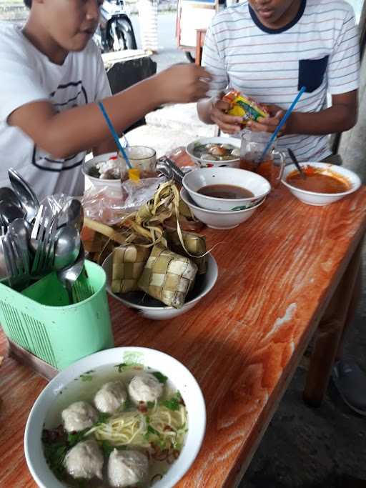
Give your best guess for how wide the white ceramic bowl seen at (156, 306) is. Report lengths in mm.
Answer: 155 mm
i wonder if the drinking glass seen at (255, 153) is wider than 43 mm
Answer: yes
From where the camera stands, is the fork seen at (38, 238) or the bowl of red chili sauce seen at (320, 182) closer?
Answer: the fork
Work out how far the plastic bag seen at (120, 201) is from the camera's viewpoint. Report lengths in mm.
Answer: 1041 mm
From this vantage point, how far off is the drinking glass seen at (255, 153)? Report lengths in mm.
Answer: 1139 mm
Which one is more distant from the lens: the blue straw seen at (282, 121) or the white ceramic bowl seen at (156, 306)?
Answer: the blue straw
